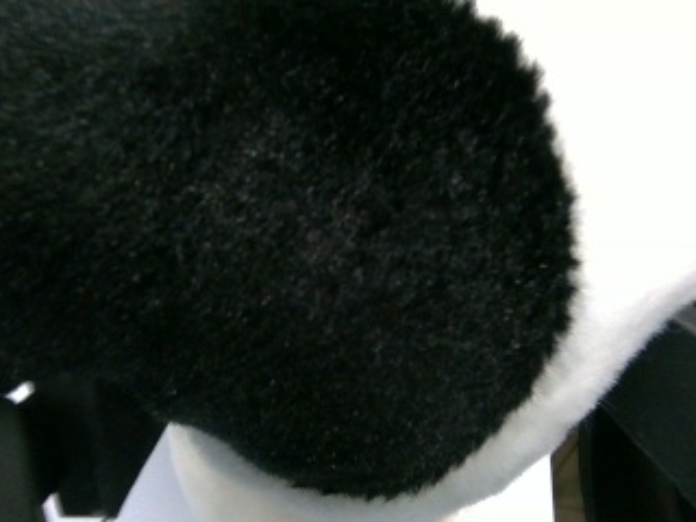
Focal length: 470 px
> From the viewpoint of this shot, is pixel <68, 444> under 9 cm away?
Yes
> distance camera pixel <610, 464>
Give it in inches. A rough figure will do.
13 in
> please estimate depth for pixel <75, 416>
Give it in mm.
68 mm
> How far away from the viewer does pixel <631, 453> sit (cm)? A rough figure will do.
32 cm
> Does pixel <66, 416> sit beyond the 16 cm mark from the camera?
No
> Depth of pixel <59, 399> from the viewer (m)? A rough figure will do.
0.07 m
